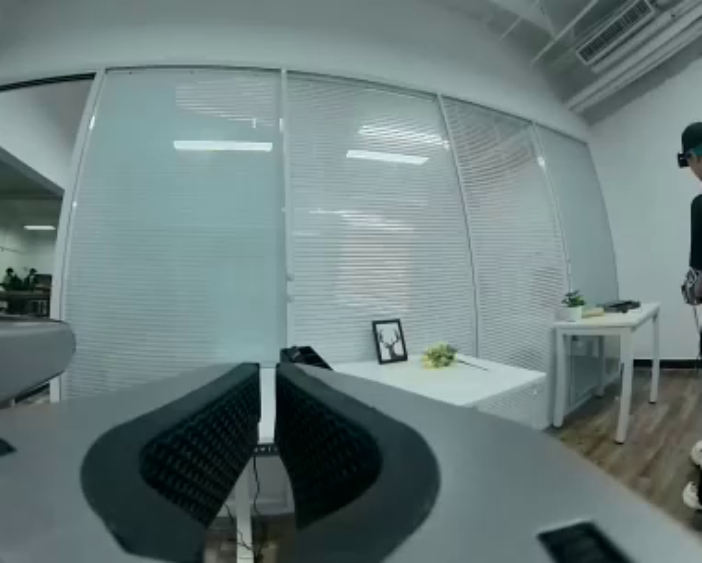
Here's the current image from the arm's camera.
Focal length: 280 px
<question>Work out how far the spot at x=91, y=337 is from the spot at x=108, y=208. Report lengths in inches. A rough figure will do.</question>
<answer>approx 25 in</answer>
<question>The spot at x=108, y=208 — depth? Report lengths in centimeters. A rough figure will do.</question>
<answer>Its depth is about 95 cm.</answer>
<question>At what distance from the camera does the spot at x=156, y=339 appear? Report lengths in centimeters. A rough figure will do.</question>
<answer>105 cm, roughly.</answer>
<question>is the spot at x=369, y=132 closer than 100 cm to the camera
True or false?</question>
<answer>False.</answer>
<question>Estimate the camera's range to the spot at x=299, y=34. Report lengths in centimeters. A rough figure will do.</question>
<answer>Close to 135 cm.</answer>
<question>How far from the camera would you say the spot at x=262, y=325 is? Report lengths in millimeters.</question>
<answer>The depth is 1236 mm.</answer>
